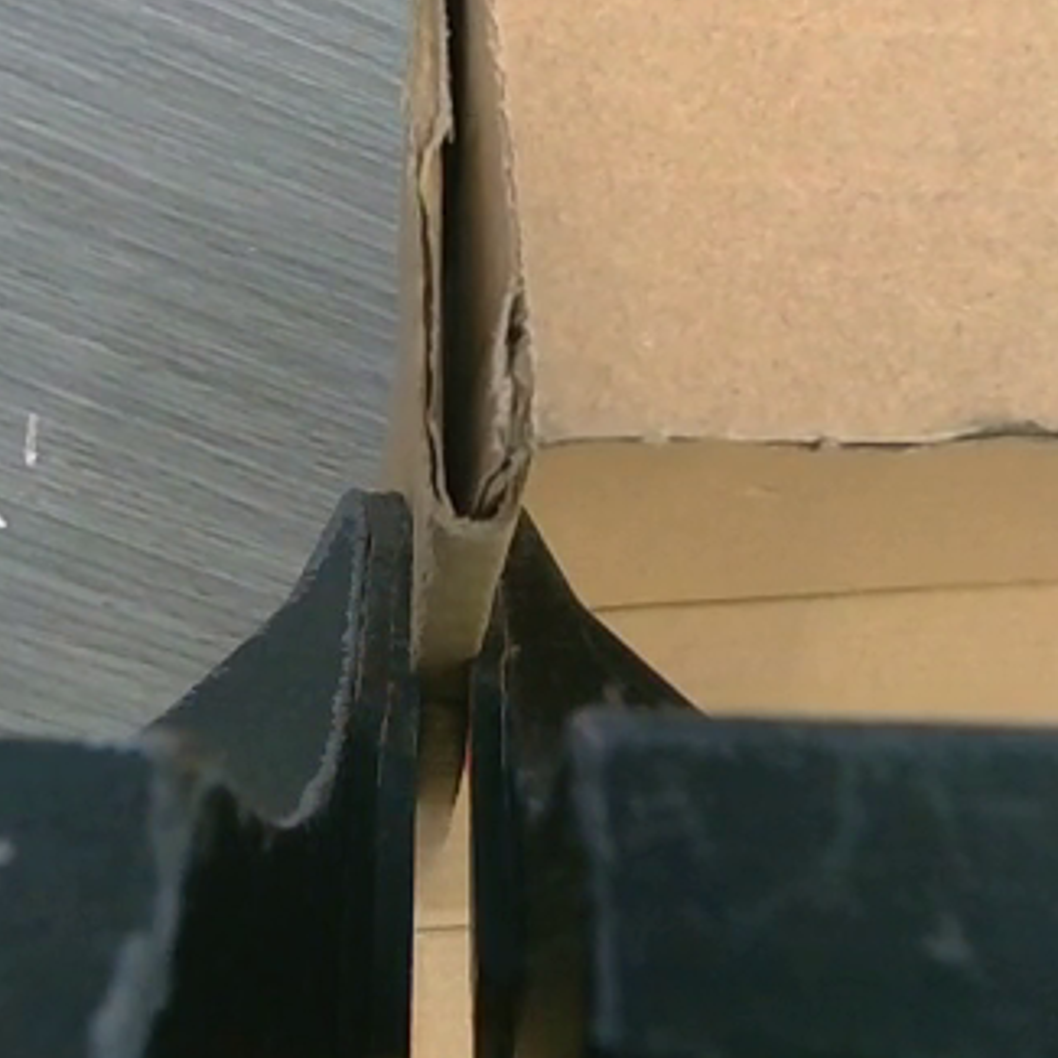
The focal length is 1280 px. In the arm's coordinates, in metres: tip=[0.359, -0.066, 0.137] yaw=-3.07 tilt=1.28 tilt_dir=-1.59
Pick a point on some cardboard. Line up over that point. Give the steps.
Cardboard: at (955, 275)
Going straight down, the gripper lands at: (439, 534)
Error right in the image: about 0.024 m
Error up in the image: about 0.006 m
Image right, in the arm's axes = (cos(yaw), sin(yaw)) = (cos(-3.07), sin(-3.07)) = (-0.997, -0.072)
Image up, in the arm's axes = (-sin(yaw), cos(yaw)) = (0.072, -0.997)
Move = error right * image right + error up * image up = 0.024 * (-0.997, -0.072) + 0.006 * (0.072, -0.997) = (-0.023, -0.008) m
Target = tip + move = (0.359, -0.066) + (-0.023, -0.008) = (0.336, -0.074) m
Length of the move = sqrt((-0.023)^2 + (-0.008)^2) = 0.024 m
Lined up before the move (within 0.02 m)? 0.024 >= 0.02, so no
